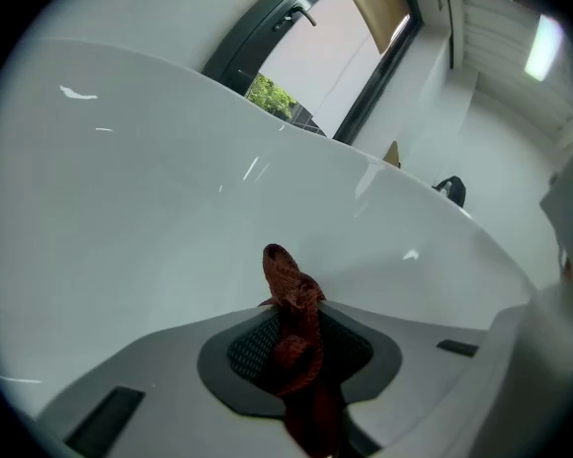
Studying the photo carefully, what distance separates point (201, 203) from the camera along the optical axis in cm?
17.2

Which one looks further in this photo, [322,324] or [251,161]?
[251,161]

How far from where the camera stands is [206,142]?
148 millimetres

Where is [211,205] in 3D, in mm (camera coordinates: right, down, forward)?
(-96, -30, 181)

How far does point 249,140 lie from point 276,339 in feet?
0.709

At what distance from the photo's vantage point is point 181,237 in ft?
0.554

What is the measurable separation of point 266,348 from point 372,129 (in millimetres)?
1275

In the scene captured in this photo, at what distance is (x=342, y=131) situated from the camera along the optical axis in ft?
2.957

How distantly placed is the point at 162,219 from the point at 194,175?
6.4 cm

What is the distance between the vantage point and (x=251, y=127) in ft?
0.563

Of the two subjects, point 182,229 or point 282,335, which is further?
point 182,229

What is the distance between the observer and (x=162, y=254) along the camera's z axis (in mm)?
158

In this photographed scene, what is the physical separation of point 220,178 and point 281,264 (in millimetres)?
137

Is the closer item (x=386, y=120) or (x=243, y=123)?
(x=243, y=123)

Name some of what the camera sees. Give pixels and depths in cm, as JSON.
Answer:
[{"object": "red cloth", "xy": [294, 320], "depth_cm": 9.5}]

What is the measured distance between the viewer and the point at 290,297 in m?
0.098

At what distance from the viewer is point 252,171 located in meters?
0.191

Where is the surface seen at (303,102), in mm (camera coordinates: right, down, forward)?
(83, -664, 640)
